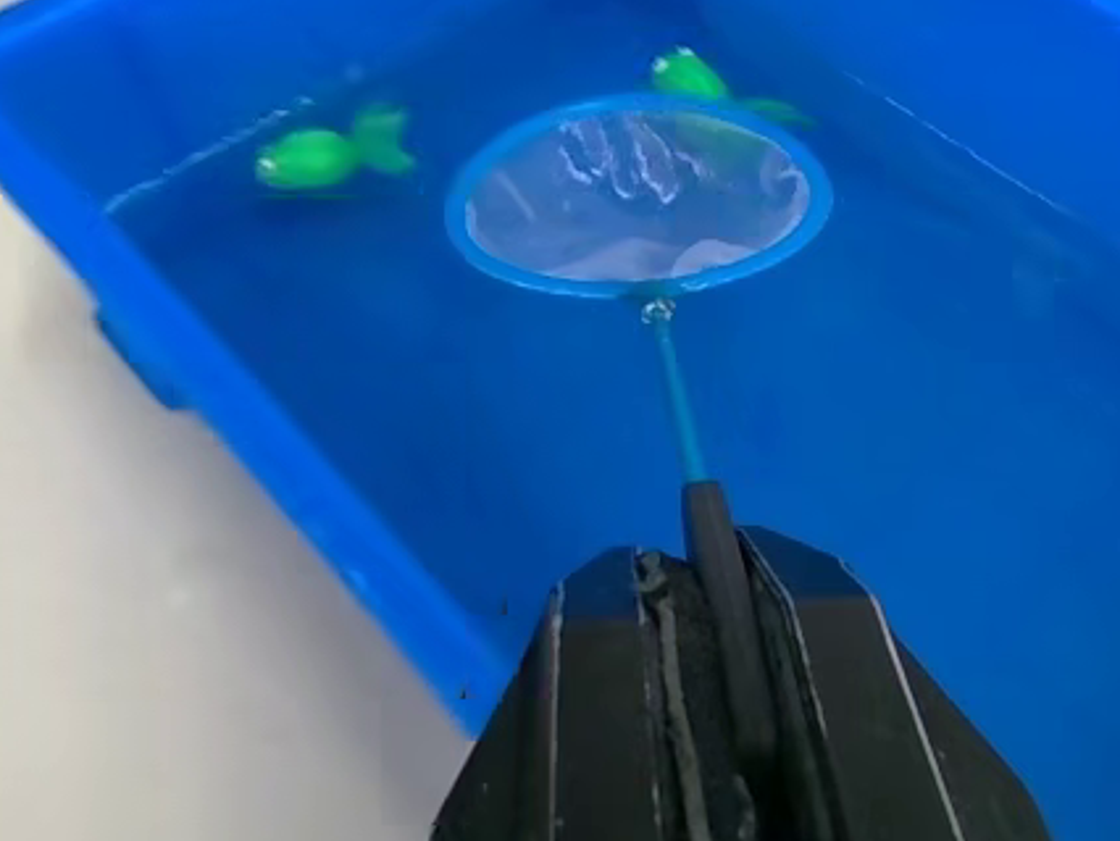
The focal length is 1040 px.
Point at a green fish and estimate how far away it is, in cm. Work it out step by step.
Pixel: (308, 159)
Opposite edges: (257, 164), (401, 138)
Apparent size = sqrt((401 - 257)^2 + (164 - 138)^2) = 146 px
Physical size ≈ 3.6 cm
Depth = focal length * physical size / apparent size = 1040 * 3.6 / 146 = 25.6 cm
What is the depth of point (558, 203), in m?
0.20
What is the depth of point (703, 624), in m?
0.08
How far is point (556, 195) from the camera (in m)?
0.20
